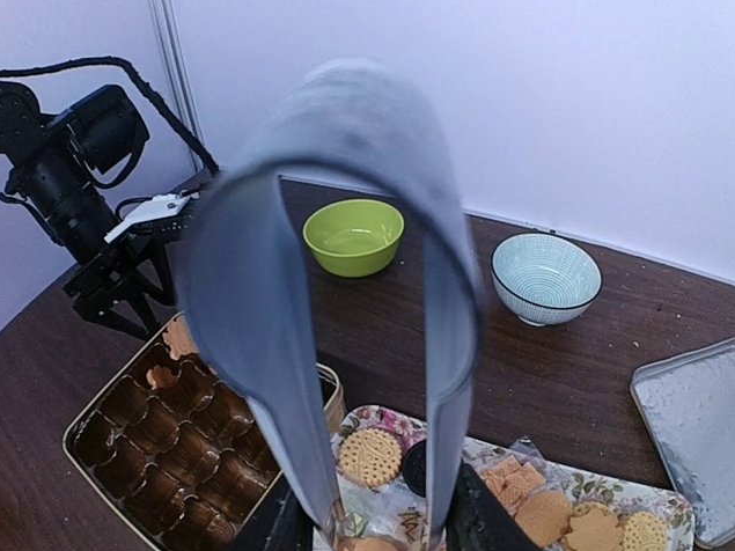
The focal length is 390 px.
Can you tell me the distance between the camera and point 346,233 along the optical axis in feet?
1.59

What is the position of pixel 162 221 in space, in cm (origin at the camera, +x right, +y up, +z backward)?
(-17.3, 4.5, -30.0)

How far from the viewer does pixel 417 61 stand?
0.46 metres

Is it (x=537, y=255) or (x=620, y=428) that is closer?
(x=620, y=428)

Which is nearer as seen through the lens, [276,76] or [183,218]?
[183,218]

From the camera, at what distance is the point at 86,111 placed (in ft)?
0.85

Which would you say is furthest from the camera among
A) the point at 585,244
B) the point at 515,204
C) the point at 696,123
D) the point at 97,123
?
the point at 515,204

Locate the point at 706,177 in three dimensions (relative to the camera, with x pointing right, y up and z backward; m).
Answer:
(0.423, 0.122, -0.351)

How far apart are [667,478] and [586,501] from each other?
0.09 m

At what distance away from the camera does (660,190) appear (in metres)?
0.40

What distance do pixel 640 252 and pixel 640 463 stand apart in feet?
1.07

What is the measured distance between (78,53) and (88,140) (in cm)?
40.0

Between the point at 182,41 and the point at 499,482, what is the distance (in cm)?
82.6

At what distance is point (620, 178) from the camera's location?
1.377 ft

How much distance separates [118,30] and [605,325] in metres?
0.87

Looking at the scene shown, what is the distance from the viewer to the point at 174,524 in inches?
8.10

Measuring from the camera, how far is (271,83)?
583 millimetres

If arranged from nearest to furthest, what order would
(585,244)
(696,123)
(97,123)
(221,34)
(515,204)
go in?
1. (97,123)
2. (696,123)
3. (585,244)
4. (515,204)
5. (221,34)

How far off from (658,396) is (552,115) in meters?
0.34

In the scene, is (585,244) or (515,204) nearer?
(585,244)

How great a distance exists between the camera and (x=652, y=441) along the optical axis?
0.26 meters

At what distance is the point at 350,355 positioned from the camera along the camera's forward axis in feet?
1.20

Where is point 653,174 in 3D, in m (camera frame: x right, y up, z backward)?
(0.358, 0.127, -0.391)
